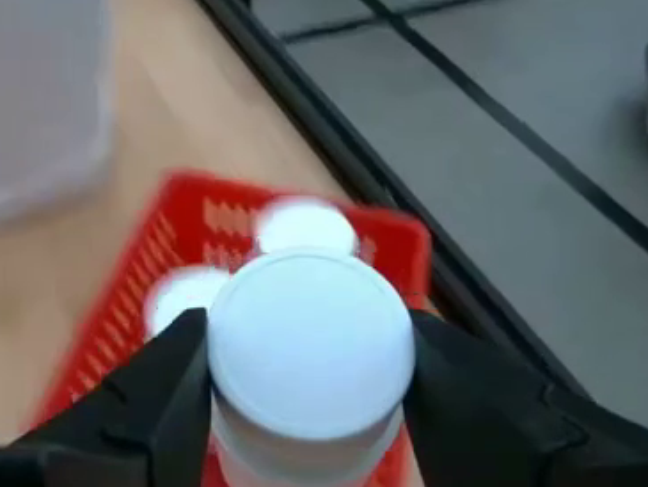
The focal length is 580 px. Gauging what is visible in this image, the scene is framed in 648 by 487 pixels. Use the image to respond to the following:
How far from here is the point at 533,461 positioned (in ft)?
0.214

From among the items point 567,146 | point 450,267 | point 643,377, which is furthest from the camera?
point 567,146

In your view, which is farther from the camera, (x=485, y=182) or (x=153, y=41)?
(x=485, y=182)

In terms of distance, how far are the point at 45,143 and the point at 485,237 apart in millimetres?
1287

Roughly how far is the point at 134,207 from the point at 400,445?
0.628ft

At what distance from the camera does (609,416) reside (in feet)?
0.233

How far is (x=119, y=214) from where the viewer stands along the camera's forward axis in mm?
294

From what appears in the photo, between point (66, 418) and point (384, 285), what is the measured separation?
2.32 inches

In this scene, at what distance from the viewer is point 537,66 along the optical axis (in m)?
1.952

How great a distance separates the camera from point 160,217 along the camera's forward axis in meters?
0.229

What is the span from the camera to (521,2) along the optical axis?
87.59 inches

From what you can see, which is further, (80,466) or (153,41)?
(153,41)

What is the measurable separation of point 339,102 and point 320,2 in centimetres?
58.6

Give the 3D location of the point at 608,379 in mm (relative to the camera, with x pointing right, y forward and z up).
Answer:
(561, 1240, -271)

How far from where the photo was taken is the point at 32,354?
0.779 ft

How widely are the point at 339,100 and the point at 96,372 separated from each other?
1.604 metres

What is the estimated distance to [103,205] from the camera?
0.974ft

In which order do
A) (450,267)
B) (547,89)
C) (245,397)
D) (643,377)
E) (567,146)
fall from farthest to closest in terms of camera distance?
1. (547,89)
2. (567,146)
3. (643,377)
4. (450,267)
5. (245,397)

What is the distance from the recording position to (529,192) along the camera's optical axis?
1.558 metres

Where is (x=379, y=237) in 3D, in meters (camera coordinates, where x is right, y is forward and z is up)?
(0.021, 0.240, 0.003)

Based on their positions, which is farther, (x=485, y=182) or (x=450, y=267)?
(x=485, y=182)

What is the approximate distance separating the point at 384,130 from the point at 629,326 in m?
0.763

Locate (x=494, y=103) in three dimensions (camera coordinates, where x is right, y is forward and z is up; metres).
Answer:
(0.500, 1.794, 0.418)
